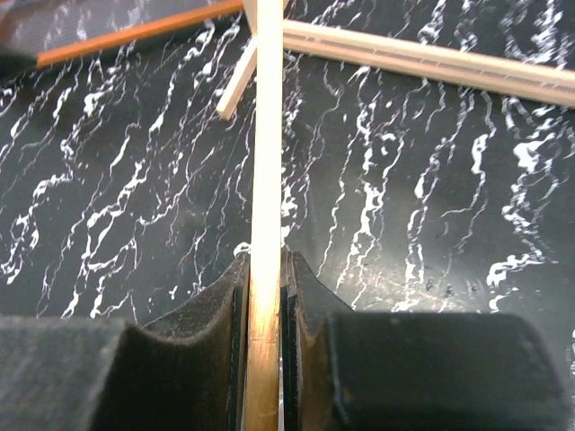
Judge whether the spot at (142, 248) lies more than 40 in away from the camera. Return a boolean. false
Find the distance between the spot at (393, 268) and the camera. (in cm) 39.9 cm
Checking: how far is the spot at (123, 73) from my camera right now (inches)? 21.5 in
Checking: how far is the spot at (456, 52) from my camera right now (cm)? 41.7 cm
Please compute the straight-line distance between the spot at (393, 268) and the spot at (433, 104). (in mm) 220 mm
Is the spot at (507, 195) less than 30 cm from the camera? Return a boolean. false
